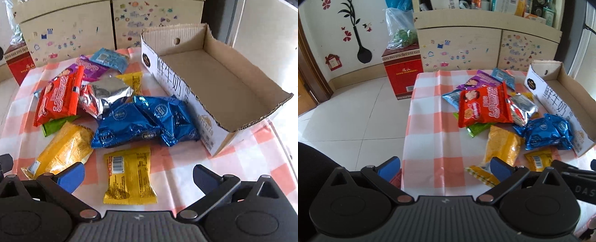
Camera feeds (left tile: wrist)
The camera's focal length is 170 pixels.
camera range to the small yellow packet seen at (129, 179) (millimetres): 207
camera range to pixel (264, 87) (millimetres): 291
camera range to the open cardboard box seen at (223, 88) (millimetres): 333
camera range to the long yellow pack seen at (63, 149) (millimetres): 198
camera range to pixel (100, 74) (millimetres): 353
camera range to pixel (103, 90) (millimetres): 257
